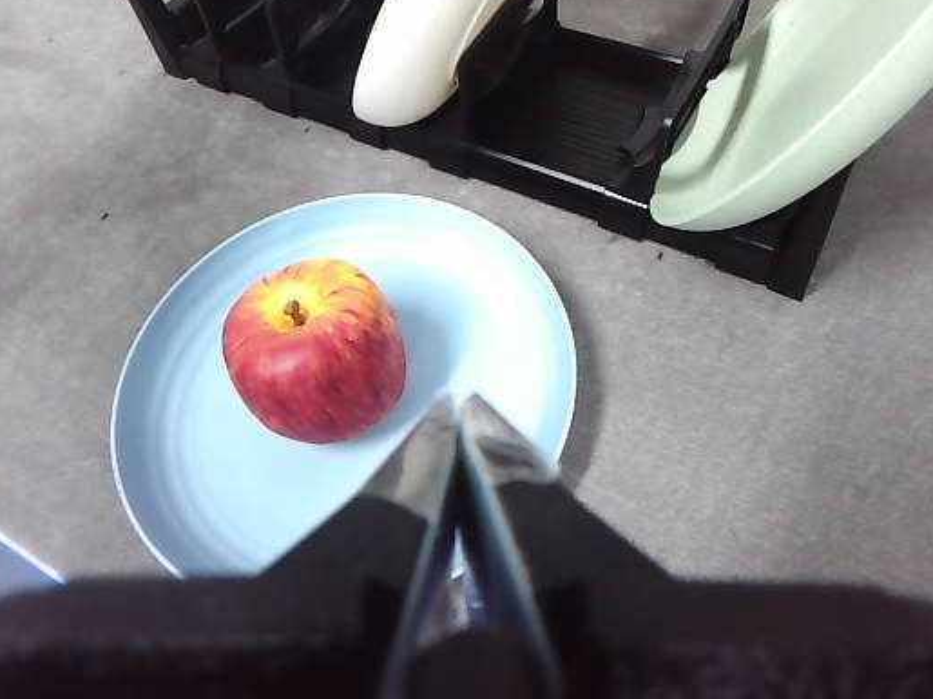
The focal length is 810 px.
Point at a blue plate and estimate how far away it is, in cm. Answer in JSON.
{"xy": [221, 491], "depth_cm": 34.4}
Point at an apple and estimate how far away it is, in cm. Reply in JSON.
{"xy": [314, 350], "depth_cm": 30.2}
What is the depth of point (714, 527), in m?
0.318
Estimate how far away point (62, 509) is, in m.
0.354
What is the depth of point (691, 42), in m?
0.483
